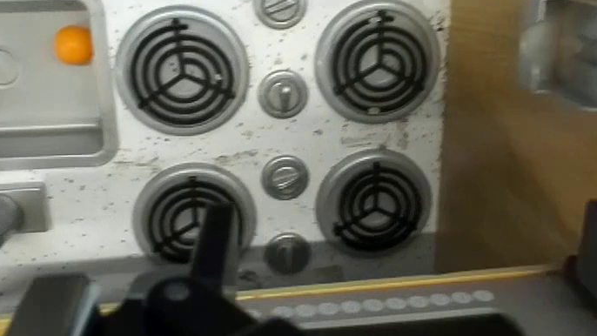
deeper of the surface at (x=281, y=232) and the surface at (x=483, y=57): the surface at (x=281, y=232)
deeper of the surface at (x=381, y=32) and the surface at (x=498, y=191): the surface at (x=381, y=32)
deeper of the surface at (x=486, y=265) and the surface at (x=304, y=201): the surface at (x=304, y=201)
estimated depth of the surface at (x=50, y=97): 70.0 cm
